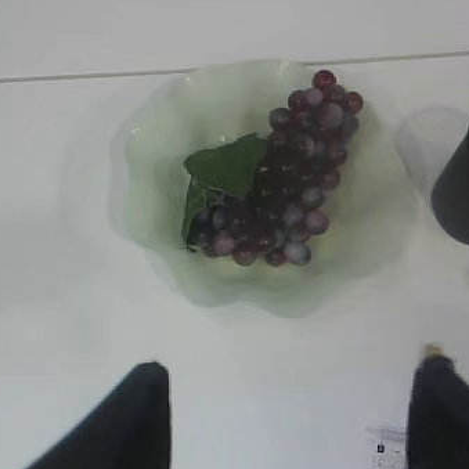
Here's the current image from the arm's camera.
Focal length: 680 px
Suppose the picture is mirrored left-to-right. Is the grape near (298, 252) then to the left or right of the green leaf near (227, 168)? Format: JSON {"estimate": "left"}
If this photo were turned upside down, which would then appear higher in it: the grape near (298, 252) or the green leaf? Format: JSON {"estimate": "the grape"}
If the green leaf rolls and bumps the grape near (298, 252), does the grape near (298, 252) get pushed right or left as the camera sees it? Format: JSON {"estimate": "right"}
